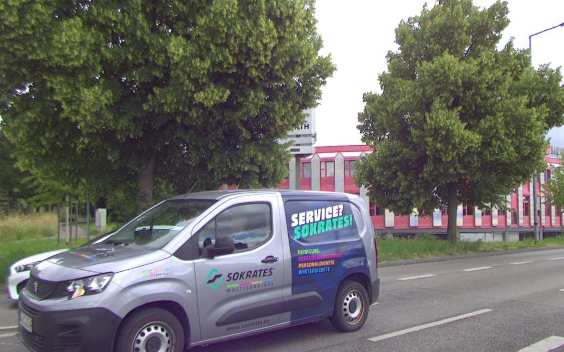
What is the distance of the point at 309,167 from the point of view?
45397 mm

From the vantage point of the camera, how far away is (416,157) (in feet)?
66.4

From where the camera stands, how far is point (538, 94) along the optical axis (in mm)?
21090

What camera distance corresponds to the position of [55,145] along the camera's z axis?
505 inches

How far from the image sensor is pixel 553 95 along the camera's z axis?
69.4 feet

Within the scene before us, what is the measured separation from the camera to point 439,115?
60.0 ft

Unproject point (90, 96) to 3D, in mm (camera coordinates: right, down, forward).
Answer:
(-4145, -1646, 10413)

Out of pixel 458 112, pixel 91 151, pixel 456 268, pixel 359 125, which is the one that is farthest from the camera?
pixel 359 125

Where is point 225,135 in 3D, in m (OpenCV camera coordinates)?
(-1.55, -1.05, 13.10)

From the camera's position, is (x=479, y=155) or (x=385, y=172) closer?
(x=479, y=155)

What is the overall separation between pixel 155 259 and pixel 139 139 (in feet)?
30.5

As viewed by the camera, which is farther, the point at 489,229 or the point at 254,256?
the point at 489,229

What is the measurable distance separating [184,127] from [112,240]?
782cm

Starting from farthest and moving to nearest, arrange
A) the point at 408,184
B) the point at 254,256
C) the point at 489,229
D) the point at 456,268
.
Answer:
the point at 489,229 > the point at 408,184 > the point at 456,268 > the point at 254,256

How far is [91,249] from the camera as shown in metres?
4.64

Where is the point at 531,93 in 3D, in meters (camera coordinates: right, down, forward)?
(10.84, -3.41, 20.88)

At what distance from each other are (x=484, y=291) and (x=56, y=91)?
10008mm

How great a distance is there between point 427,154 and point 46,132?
1481cm

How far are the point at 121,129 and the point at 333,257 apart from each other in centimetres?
810

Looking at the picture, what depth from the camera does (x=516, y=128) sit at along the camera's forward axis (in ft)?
61.9

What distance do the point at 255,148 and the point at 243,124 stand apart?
94cm

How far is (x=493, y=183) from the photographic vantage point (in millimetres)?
22086

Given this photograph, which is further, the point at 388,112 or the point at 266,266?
the point at 388,112
